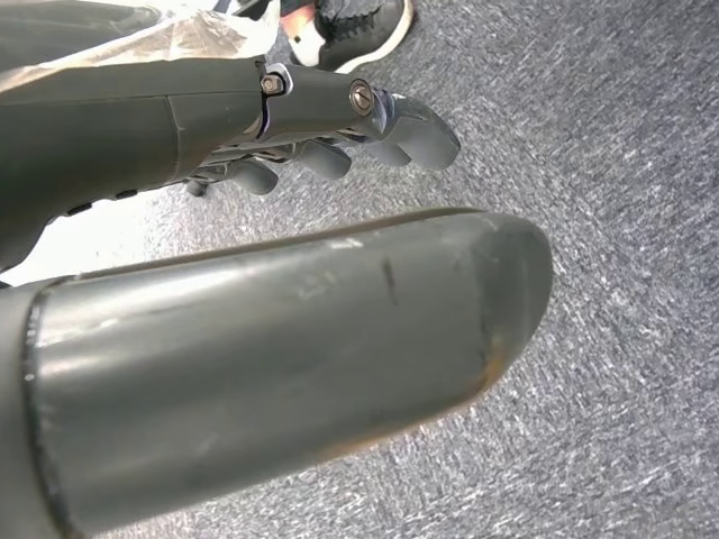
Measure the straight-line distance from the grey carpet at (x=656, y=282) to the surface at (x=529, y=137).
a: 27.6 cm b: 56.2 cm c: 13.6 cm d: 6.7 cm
a
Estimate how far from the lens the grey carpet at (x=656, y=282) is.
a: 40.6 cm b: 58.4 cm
b
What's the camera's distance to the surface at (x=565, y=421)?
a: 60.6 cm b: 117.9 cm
a
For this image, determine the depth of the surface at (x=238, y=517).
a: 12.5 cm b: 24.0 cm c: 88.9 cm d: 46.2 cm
c
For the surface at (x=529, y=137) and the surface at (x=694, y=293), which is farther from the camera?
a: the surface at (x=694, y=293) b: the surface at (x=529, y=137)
b
